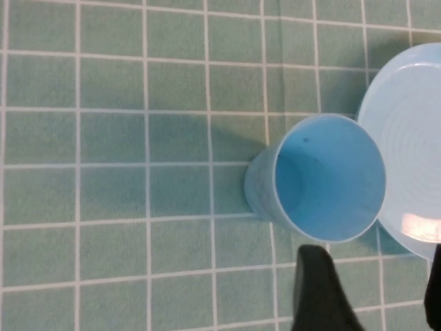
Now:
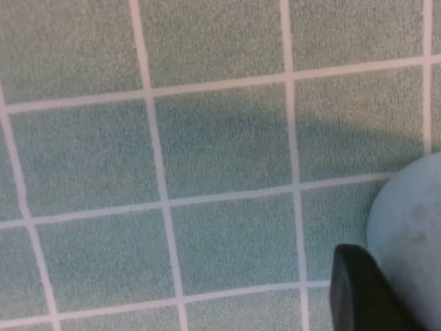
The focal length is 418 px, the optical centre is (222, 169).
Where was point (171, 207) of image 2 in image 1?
[150, 166]
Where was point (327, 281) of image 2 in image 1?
[224, 215]
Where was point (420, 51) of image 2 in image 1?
[264, 110]
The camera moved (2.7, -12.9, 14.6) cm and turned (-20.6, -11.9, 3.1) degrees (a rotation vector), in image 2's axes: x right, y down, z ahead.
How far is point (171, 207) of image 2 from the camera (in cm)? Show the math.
Same point in image 1: (150, 166)
Lens distortion: small
Without the rotation = (150, 166) rotated by (20.6, 11.9, -3.1) degrees = (232, 11)
Shift in y = 11 - 207 = -196 px
Pixels from centre = 11 - 169 = -158 px
Depth = (focal length · move down - pixels from centre · move ahead) / shift = (418 · (-12.9) - (-158) · 14.6) / (-196) = (-5392.2 - (-2306.8)) / (-196) = -3085.4 / (-196) = 15.7 cm
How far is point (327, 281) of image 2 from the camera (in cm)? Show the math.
Same point in image 1: (224, 215)
Lens distortion: small
Without the rotation = (224, 215) rotated by (20.6, 11.9, -3.1) degrees = (313, 58)
Shift in y = 58 - 281 = -223 px
Pixels from centre = 58 - 169 = -111 px
Depth = (focal length · move down - pixels from centre · move ahead) / shift = (418 · (-12.9) - (-111) · 14.6) / (-223) = (-5392.2 - (-1620.6)) / (-223) = -3771.6 / (-223) = 16.9 cm
